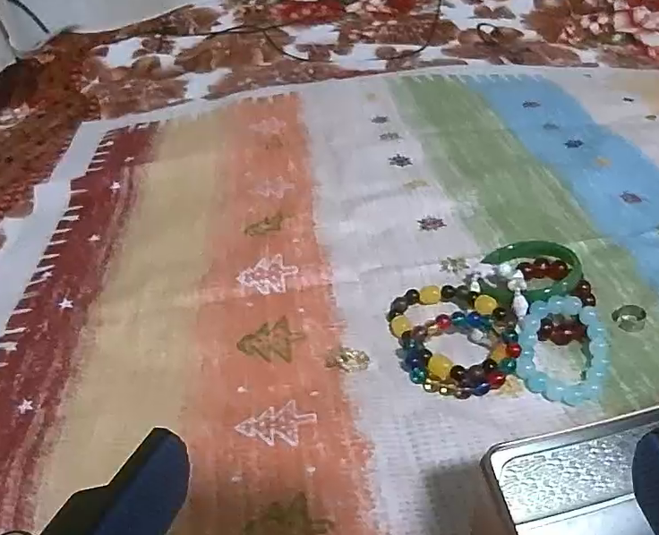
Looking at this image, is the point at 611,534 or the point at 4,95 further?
the point at 4,95

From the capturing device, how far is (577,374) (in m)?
0.294

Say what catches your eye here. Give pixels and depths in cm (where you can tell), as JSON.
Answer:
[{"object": "green bangle", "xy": [531, 266]}, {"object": "floral blanket", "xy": [491, 24], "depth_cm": 89.7}, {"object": "light blue bead bracelet", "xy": [567, 352]}, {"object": "small ring", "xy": [627, 317]}, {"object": "multicoloured bead bracelet", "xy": [446, 342]}]

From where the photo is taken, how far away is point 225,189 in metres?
0.517

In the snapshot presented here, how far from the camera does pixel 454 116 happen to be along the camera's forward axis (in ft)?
1.996

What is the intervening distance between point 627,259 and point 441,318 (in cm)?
16.5

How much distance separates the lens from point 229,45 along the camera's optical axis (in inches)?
34.04

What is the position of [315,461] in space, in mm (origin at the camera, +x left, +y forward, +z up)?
(9, 263, -96)

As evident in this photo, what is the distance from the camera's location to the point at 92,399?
315mm

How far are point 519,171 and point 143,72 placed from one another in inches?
25.25

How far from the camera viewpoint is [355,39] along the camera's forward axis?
2.858 ft

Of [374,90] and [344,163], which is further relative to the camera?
[374,90]

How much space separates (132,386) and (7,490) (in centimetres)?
10.5

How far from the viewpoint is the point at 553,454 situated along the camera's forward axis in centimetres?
18.9

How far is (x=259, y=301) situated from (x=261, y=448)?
0.125 m

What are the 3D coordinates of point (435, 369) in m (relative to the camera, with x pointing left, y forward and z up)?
(-0.060, 0.308, -0.058)

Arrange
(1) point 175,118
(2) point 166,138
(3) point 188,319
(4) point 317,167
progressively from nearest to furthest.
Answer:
(3) point 188,319, (4) point 317,167, (2) point 166,138, (1) point 175,118

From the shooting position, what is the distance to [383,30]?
35.19 inches
